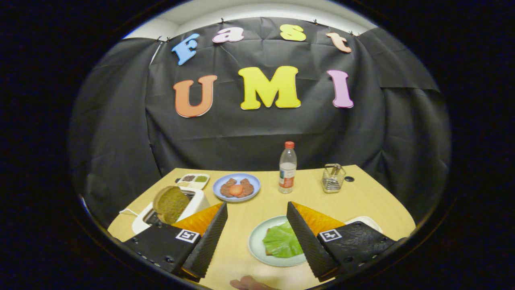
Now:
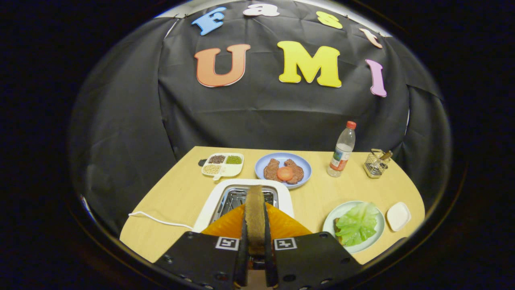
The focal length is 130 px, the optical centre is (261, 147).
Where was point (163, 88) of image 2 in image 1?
[150, 116]
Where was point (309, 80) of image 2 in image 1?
[268, 105]
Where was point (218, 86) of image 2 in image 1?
[192, 116]
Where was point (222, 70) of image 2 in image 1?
[194, 102]
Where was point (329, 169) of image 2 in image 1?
[279, 186]
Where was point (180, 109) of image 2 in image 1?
[164, 136]
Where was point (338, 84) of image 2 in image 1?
[297, 104]
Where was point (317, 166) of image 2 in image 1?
[269, 184]
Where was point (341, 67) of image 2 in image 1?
[300, 85]
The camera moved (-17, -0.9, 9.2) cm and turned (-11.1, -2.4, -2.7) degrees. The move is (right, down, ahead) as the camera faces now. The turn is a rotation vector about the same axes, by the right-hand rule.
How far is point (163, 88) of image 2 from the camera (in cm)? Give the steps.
Same point in image 1: (150, 116)
Lens distortion: too large to triangulate
Depth by eye: about 51.3 cm
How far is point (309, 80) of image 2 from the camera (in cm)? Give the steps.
Same point in image 1: (268, 105)
Lens distortion: too large to triangulate
Depth by eye: about 55.8 cm
